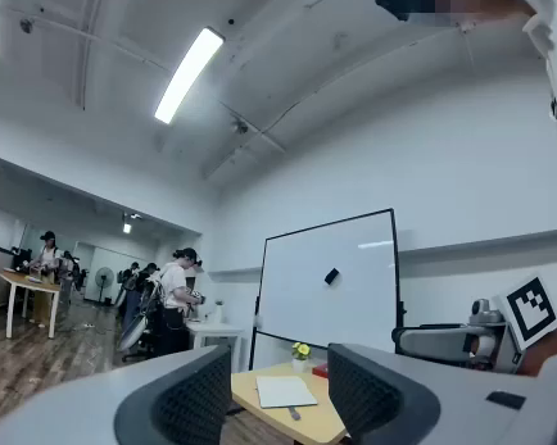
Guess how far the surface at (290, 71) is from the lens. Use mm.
1932 mm.
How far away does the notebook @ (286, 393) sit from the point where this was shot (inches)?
23.2 in.
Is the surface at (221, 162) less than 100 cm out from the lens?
No.
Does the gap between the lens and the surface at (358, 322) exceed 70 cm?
Yes.
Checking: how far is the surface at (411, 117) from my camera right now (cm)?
146.8 cm.
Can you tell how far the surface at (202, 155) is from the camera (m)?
3.379 m.
